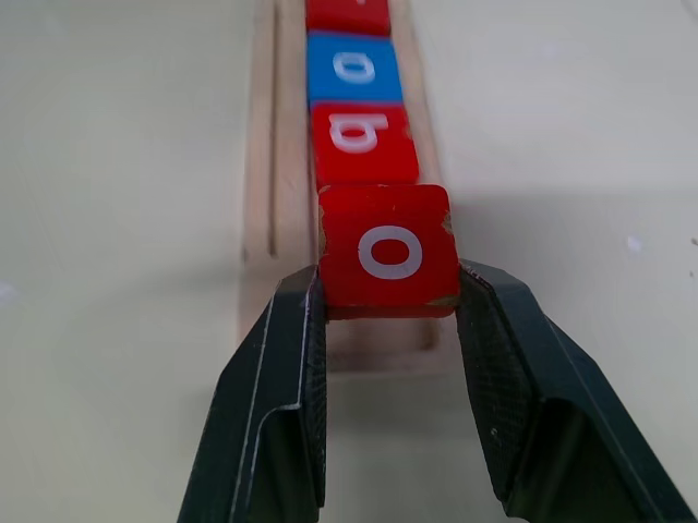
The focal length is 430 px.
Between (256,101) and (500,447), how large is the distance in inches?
4.80

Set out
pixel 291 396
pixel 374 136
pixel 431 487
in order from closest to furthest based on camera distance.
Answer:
pixel 291 396, pixel 431 487, pixel 374 136

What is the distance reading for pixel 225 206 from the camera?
12.5cm

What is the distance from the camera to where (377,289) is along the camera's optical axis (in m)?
0.092

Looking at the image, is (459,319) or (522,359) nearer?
(522,359)

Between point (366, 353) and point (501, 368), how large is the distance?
0.045m

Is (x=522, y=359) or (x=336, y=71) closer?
(x=522, y=359)

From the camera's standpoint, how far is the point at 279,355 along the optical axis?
0.066 m

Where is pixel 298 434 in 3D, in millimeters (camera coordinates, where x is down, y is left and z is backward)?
(25, 6, -61)

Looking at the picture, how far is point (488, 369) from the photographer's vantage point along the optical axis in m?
0.074

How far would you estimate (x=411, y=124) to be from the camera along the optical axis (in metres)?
0.146

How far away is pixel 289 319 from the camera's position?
0.072m

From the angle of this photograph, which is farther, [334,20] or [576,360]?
[334,20]

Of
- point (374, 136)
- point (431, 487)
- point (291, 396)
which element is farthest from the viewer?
point (374, 136)

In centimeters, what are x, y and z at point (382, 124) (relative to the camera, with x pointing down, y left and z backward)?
(-4.3, -1.2, -13.5)

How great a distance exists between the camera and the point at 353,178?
11.8 cm

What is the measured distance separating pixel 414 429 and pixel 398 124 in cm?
9.1

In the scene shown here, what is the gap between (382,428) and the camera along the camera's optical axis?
92 millimetres

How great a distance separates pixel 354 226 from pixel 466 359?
0.125 feet

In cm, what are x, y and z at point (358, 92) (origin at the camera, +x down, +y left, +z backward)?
(-5.5, -0.5, -14.0)

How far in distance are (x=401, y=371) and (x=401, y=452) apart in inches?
0.85

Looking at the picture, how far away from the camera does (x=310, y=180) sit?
13.1 centimetres
